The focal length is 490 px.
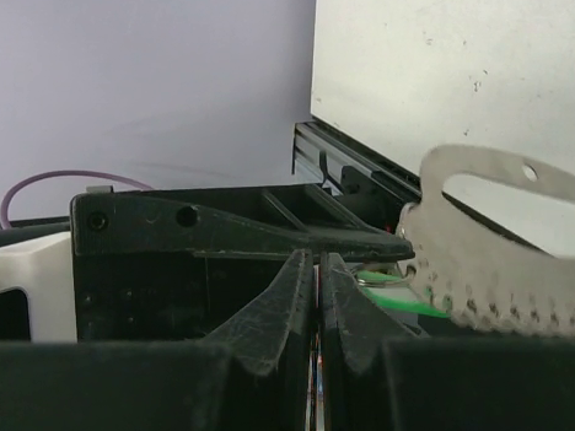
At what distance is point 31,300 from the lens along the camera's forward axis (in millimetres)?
188

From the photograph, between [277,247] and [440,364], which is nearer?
[440,364]

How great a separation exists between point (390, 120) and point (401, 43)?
8.7 centimetres

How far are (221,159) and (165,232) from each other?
0.613 meters

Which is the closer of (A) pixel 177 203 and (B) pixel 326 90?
(A) pixel 177 203

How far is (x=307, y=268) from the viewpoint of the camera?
0.127 meters

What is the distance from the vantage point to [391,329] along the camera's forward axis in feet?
0.279

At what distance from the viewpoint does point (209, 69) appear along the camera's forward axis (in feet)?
2.381

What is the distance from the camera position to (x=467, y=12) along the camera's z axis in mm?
410

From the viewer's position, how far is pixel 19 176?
693mm

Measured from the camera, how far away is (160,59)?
0.696 meters

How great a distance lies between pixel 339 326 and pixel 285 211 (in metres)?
0.116

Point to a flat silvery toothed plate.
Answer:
(537, 262)

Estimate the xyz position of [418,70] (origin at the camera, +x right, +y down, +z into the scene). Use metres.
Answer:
(0.136, -0.150, 0.487)

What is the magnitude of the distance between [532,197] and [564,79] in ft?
0.304

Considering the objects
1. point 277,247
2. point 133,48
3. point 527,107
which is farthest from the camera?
point 133,48

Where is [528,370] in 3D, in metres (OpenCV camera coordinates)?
(0.016, 0.010, 0.031)

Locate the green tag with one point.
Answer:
(407, 303)

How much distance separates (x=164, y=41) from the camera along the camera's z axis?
2.258ft
